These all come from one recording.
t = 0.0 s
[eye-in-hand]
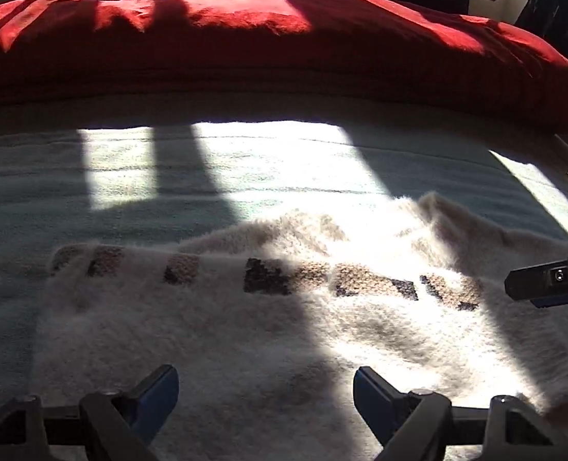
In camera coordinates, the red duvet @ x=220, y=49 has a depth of 513 millimeters.
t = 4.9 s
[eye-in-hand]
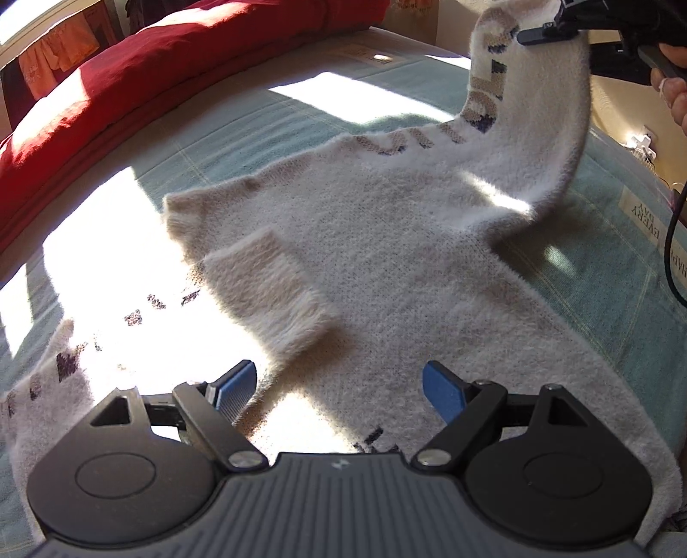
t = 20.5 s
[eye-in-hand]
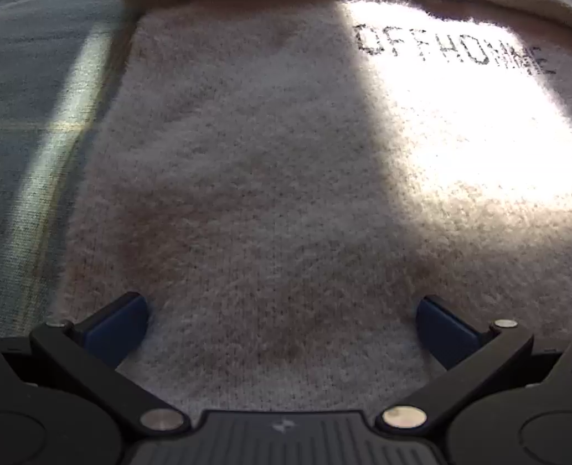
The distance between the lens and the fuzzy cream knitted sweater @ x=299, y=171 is 176 millimeters.
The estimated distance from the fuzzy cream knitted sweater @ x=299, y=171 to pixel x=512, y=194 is 105 millimeters.
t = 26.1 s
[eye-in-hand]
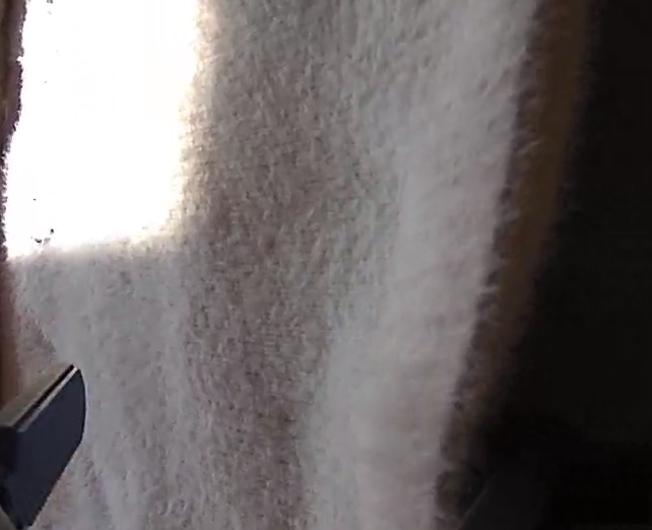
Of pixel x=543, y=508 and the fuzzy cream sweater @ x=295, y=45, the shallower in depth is pixel x=543, y=508.
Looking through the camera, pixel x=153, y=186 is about 246 millimeters away.
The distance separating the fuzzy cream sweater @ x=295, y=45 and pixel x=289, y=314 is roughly 70 millimeters.
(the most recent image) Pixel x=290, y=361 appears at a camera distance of 191 millimeters.
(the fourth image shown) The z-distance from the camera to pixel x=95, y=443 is 278 millimeters.
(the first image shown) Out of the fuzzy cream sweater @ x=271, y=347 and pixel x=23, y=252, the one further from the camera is pixel x=23, y=252.
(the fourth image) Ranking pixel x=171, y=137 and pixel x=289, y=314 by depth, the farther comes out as pixel x=171, y=137.
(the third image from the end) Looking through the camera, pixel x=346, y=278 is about 224 millimeters away.
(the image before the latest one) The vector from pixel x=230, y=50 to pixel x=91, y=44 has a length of 104 millimeters.
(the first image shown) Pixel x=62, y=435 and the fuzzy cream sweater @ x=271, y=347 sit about 125 millimeters from each other.
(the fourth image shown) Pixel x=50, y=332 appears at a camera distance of 317 millimeters.
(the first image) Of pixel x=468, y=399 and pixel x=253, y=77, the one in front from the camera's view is pixel x=468, y=399.
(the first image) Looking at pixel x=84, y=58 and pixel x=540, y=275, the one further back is pixel x=84, y=58.
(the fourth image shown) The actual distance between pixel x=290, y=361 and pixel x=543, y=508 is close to 115 millimeters.
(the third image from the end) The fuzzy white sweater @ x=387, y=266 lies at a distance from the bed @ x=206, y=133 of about 335 millimeters.
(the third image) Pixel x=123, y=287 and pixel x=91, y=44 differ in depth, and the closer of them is pixel x=123, y=287.
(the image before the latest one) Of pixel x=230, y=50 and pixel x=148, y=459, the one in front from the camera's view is pixel x=148, y=459.
